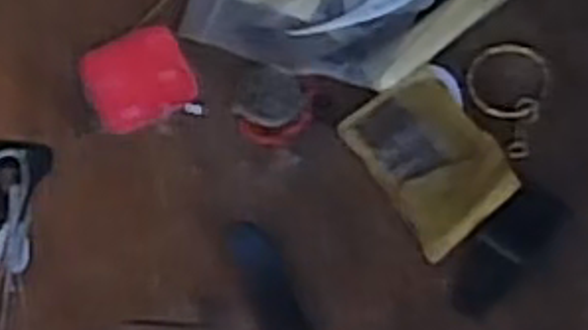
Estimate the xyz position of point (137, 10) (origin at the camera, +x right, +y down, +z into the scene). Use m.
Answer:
(-0.050, -0.050, 0.378)

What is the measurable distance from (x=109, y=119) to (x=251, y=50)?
0.159ft

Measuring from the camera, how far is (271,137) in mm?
354

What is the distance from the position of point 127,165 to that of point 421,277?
9.7cm

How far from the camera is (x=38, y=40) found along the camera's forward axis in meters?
0.379

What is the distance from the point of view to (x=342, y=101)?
1.155ft

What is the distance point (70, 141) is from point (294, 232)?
0.077m

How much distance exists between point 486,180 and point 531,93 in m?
0.037

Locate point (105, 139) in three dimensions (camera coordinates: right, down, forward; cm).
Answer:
(-5.7, -0.8, 36.0)

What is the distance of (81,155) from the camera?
1.181 feet

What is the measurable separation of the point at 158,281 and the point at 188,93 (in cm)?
5.9

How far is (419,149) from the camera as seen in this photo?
13.55 inches

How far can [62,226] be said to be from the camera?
354 mm

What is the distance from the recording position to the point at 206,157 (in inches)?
14.02

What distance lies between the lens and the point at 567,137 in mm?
342

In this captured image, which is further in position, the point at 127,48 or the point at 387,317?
the point at 127,48

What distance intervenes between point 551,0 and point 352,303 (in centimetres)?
11.4

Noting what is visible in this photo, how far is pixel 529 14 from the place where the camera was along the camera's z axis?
1.171 feet

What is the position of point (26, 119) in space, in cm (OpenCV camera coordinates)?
(-8.3, -1.4, 36.8)
